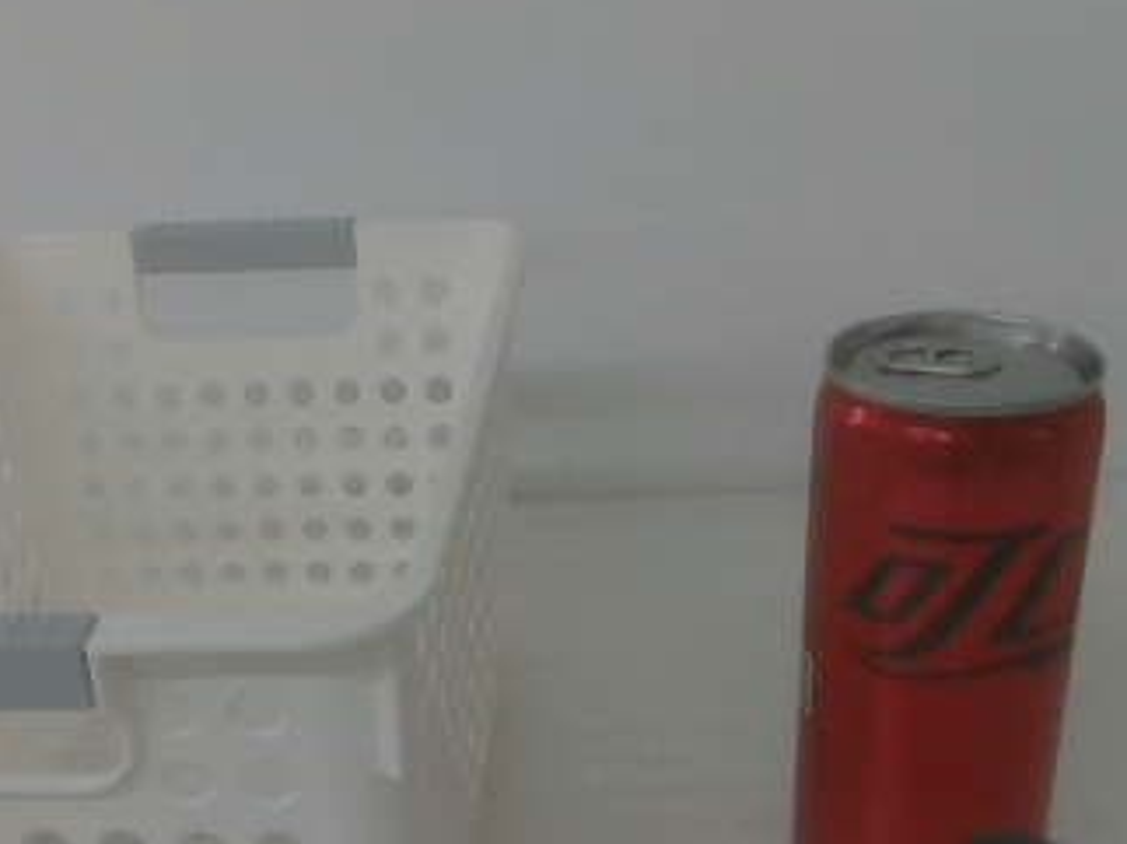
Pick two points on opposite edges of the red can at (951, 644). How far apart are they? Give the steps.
True size ≈ 5.3 cm
Opposite edges: (803, 633), (1068, 654)
Apparent size = √((1068 − 803)² + (654 − 633)²) = 266 px
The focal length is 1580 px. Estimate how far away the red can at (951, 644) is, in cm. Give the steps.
Distance from the camera = focal length × true size ÷ apparent size = 1580 × 5.3 ÷ 266 = 31.5 cm
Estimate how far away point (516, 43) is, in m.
0.570
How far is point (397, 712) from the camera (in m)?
0.264
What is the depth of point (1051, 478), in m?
0.306
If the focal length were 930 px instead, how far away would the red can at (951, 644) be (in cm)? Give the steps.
Distance from the camera = focal length × true size ÷ apparent size = 930 × 5.3 ÷ 266 = 18.5 cm
